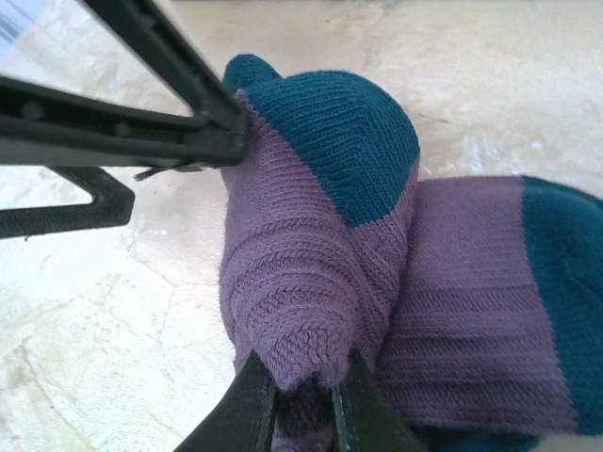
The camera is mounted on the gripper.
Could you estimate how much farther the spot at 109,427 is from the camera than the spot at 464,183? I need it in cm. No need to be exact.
3 centimetres
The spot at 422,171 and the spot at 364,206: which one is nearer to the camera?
the spot at 364,206
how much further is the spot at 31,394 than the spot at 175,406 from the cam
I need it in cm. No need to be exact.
4 centimetres
